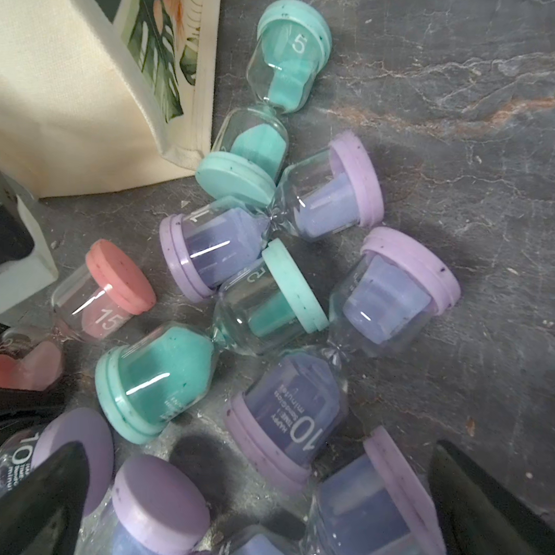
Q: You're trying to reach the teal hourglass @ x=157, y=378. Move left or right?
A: left
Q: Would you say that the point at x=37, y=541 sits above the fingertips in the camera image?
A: no
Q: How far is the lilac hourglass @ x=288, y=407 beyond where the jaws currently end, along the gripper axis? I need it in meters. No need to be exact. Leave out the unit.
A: 0.03
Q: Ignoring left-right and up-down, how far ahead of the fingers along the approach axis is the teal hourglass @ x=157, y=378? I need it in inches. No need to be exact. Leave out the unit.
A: 2
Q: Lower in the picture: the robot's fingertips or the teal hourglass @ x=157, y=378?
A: the robot's fingertips
